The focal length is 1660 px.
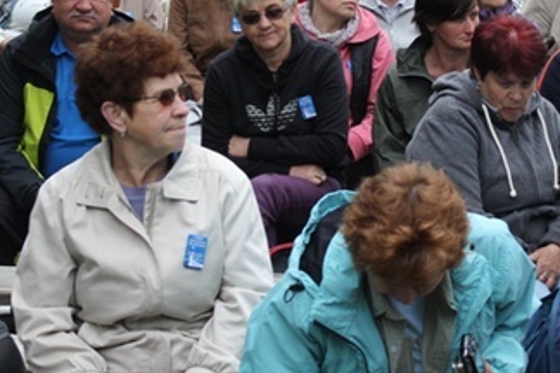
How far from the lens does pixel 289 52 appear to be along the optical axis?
665cm

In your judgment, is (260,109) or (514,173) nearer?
(514,173)

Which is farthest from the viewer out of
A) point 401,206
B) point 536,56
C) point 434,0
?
point 434,0

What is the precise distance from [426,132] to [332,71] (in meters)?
1.15

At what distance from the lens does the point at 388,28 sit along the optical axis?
8.03m

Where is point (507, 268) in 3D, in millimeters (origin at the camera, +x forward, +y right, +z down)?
(4333, 593, 214)

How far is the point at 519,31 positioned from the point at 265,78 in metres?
1.49

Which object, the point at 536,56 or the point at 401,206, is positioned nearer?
the point at 401,206

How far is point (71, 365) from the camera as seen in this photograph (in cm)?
459

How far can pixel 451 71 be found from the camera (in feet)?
21.2

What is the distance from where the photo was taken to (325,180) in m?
6.63

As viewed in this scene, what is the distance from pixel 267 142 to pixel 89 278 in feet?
6.74

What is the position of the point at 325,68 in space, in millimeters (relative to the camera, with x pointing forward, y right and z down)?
(6655, 184, -475)

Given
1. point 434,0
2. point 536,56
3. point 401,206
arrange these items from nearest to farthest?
point 401,206, point 536,56, point 434,0

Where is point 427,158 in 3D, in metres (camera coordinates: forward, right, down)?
(5.54, 0.49, -0.10)

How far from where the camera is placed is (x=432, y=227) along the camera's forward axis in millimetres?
3989

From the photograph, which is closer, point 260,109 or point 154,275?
point 154,275

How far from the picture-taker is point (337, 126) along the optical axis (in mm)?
6672

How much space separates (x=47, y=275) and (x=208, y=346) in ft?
1.61

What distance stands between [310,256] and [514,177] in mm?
1379

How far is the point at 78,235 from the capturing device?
4.66 meters

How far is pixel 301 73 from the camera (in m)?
6.64

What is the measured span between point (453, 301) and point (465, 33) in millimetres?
2439
